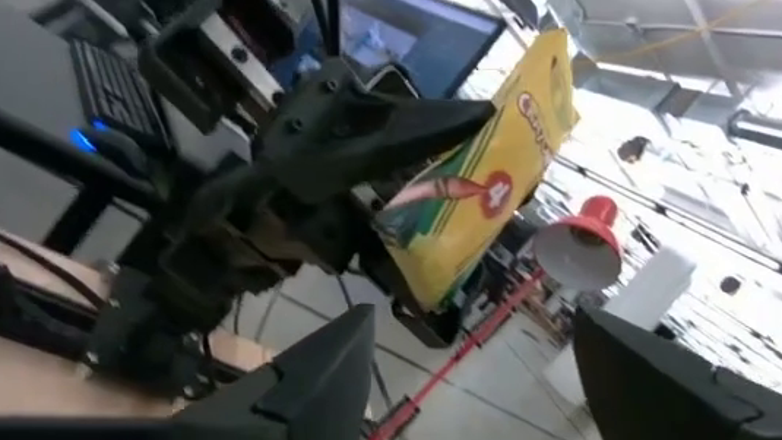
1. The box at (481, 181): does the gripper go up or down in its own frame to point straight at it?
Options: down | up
up
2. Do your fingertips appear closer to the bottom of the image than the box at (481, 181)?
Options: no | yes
yes
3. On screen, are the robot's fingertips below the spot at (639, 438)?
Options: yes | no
no
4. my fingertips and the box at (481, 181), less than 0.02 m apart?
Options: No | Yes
No
